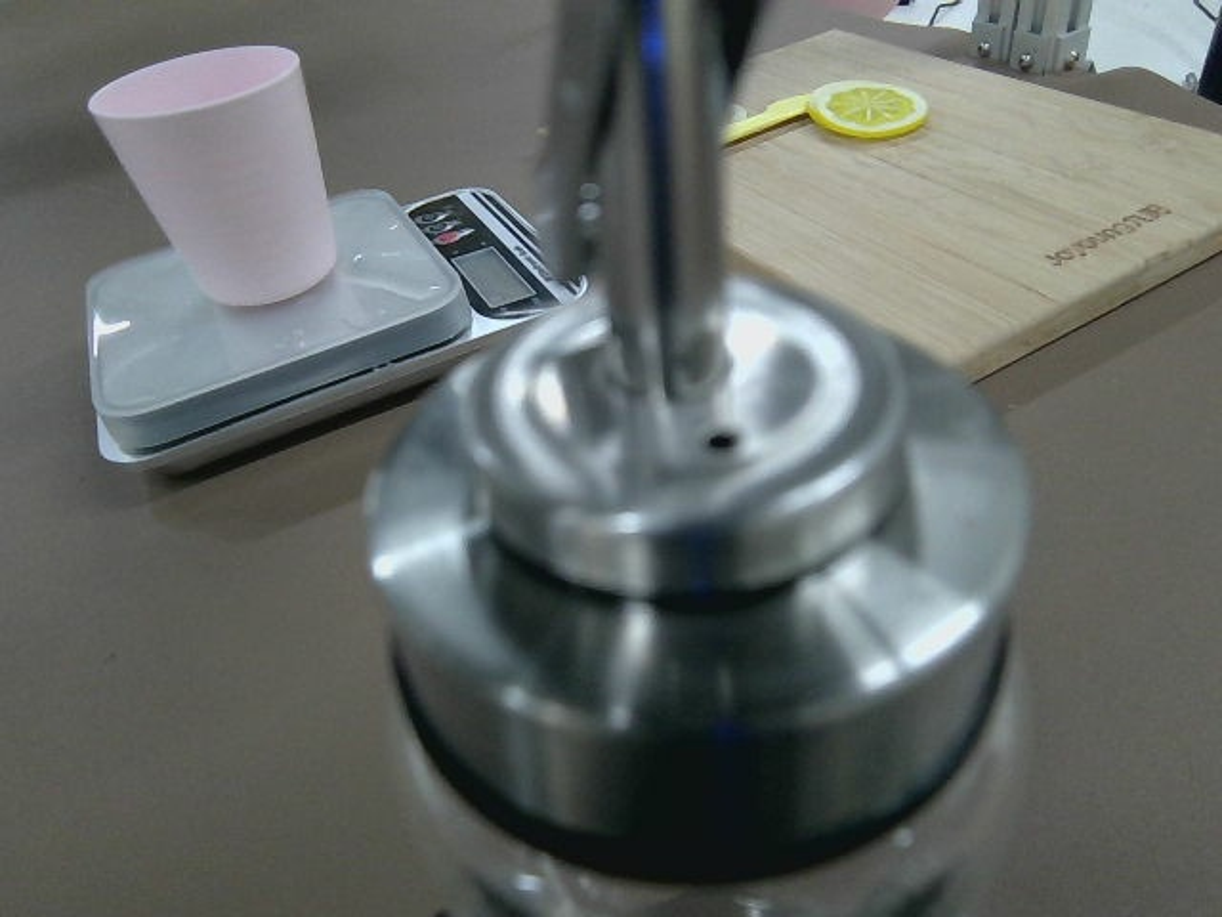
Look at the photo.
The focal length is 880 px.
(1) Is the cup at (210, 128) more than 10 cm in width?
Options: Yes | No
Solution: No
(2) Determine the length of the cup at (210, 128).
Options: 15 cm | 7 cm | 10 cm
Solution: 10 cm
